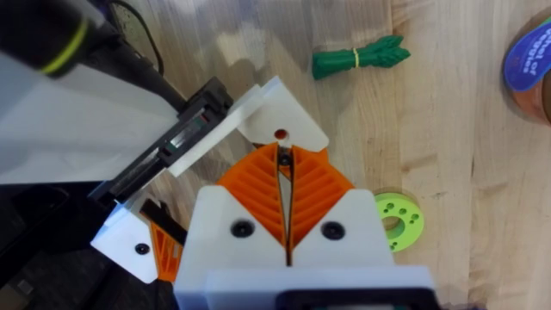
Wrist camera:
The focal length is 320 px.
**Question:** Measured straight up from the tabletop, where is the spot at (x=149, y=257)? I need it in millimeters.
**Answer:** 183

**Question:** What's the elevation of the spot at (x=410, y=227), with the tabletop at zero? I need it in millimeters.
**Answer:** 20

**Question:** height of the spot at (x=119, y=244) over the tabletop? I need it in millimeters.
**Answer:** 186

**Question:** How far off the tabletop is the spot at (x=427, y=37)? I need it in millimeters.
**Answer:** 0

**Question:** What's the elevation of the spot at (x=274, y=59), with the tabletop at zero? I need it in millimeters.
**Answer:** 0

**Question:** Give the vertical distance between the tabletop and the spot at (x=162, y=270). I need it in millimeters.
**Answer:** 179

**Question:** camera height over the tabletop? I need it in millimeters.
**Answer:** 360

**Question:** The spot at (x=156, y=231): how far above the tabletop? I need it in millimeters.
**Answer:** 176

